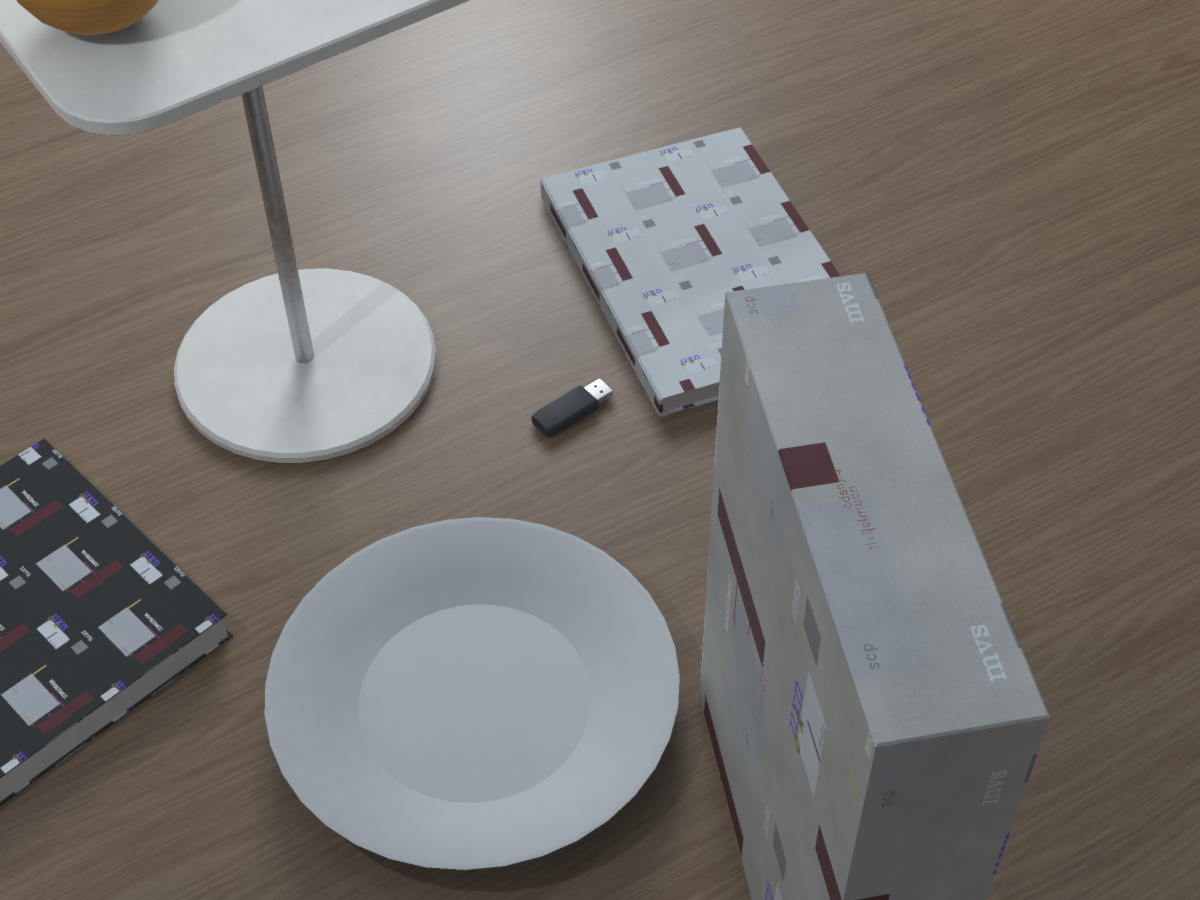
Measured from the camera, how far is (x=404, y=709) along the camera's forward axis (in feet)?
2.792

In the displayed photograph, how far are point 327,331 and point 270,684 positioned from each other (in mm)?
249

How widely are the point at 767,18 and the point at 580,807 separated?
2.074ft

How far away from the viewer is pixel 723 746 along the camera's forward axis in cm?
80.5

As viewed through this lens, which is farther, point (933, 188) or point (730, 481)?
point (933, 188)

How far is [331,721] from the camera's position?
84.1cm

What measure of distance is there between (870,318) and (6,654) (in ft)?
1.537

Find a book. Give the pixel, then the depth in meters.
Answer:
[680, 252], 1.042 meters

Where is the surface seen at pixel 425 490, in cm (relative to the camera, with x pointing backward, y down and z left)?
(-94.5, 2.2, 9.4)

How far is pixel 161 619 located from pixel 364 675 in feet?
0.343

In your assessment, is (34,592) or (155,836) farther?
(34,592)

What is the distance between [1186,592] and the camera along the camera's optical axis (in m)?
0.897

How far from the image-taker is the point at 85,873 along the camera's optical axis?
801mm

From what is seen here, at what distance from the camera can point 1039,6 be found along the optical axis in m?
1.222

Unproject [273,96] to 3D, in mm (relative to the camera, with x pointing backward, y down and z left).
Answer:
(-1164, -235, 217)

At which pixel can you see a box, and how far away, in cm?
[852, 619], 55.1 cm

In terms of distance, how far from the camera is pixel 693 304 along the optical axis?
1.013m

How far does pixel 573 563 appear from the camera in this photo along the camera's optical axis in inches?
35.08

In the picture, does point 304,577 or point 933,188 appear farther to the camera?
point 933,188
